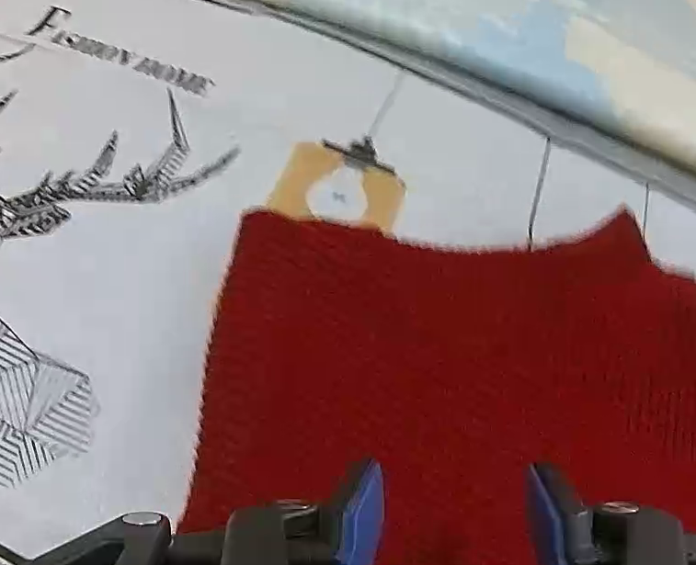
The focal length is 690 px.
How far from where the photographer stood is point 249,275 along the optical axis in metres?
0.289

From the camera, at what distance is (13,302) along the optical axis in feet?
0.934

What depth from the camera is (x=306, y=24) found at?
0.404 metres

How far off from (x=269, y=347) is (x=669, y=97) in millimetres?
334

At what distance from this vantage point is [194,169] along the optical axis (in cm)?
33.7

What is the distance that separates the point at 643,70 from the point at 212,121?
0.980ft

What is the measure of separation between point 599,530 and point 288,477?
0.163 metres

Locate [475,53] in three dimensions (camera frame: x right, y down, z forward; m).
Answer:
(0.076, -0.144, 0.406)

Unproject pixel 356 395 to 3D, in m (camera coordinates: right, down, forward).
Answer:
(0.003, 0.044, 0.264)

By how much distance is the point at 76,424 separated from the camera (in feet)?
0.865

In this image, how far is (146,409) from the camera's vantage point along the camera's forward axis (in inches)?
10.76

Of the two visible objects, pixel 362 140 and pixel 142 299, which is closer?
pixel 142 299

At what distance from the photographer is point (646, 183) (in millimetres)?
396

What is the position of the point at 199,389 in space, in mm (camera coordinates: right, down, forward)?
(-64, 44, 282)

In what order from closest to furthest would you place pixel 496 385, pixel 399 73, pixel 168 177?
pixel 496 385, pixel 168 177, pixel 399 73

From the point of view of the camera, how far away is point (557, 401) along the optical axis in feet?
0.939

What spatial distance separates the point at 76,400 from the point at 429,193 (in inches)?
8.00

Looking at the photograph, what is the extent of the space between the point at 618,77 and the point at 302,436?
12.96 inches

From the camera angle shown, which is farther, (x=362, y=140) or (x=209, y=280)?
(x=362, y=140)

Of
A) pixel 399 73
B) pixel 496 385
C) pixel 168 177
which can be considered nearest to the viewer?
pixel 496 385

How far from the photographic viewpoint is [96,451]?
26.0 centimetres

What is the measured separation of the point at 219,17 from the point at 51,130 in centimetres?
12.7

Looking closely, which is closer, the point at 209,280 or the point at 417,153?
the point at 209,280
